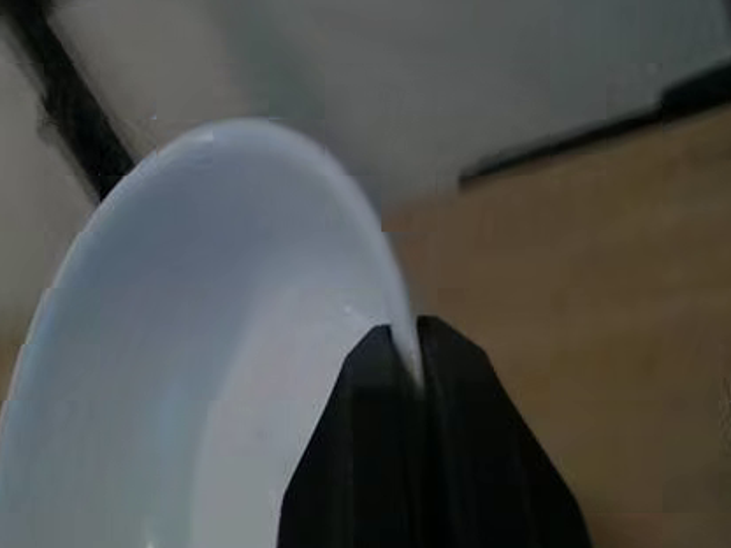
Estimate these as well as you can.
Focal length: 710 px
(1) How far does the spot at (341, 320) lie from the point of view of this shot?
A) 95 millimetres
B) 63 millimetres
C) 143 millimetres
D) 41 millimetres
Solution: C
(2) So how far away from us is the spot at (471, 494) in this picture?
A) 34 millimetres
B) 48 millimetres
C) 70 millimetres
Solution: C
(3) If I'm looking through this camera, how far away is the spot at (64, 281)?
A) 288 millimetres
B) 175 millimetres
C) 64 millimetres
D) 106 millimetres
Solution: B
